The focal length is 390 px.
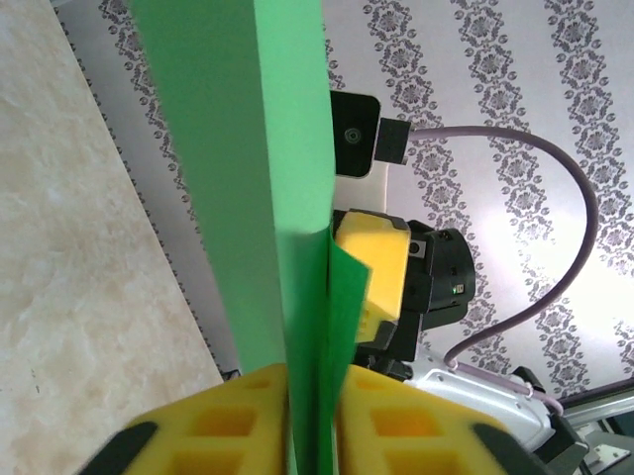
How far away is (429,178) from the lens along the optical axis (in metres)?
0.66

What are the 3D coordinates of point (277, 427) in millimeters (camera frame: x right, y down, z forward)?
(-5, 31, 64)

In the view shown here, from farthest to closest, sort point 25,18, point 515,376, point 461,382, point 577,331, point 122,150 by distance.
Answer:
point 577,331
point 122,150
point 25,18
point 515,376
point 461,382

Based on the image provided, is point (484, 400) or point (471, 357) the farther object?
point (471, 357)

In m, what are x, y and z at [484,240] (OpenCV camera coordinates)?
(0.308, 0.000, 0.686)

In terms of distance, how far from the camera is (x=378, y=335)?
0.15 m

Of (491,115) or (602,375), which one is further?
(602,375)

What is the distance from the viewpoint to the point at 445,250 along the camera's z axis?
266 mm

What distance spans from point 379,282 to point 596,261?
0.75 m

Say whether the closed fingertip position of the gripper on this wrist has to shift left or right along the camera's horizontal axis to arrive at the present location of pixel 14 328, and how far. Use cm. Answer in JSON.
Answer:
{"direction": "left", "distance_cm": 25.6}

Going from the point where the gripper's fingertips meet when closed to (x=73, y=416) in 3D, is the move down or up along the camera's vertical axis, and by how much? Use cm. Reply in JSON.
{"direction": "down", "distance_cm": 12.9}

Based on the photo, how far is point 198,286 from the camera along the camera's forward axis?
719 millimetres

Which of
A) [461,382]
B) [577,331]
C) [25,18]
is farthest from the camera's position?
[577,331]

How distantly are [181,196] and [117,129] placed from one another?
0.16 m

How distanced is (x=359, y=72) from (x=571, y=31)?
0.34 m

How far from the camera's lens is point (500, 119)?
64.7 cm

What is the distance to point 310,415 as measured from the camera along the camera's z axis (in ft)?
0.25

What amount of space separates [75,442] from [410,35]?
69.3 centimetres

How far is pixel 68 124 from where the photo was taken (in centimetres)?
50.6

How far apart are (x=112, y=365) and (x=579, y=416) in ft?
2.67

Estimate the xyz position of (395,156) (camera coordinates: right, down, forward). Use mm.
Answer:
(45, -45, 206)

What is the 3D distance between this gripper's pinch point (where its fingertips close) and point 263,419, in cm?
2.9

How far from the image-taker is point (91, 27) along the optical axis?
637 millimetres

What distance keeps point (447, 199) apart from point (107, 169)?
0.54m

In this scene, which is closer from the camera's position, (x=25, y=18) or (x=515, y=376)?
(x=515, y=376)

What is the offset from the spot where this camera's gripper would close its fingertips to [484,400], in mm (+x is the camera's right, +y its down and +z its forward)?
(153, 106, 247)

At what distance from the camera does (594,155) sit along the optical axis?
2.154ft
